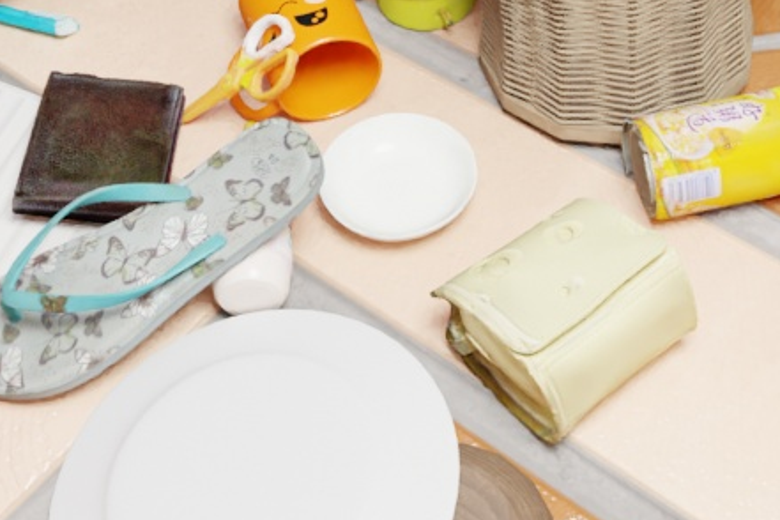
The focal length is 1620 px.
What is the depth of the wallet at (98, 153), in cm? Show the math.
Endpoints: (26, 148), (175, 146)
Actual size ≈ 10.1 cm
Size in pixels = √((175 - 26)² + (148 - 146)²) = 149 px
Depth = focal length · actual size / size in pixels = 1620 · 10.1 / 149 = 109.8 cm
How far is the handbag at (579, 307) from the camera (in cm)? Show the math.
Endpoints: (483, 383), (660, 236)
Actual size ≈ 13.5 cm
Size in pixels = √((660 - 483)² + (383 - 236)²) = 230 px
Depth = focal length · actual size / size in pixels = 1620 · 13.5 / 230 = 95.1 cm
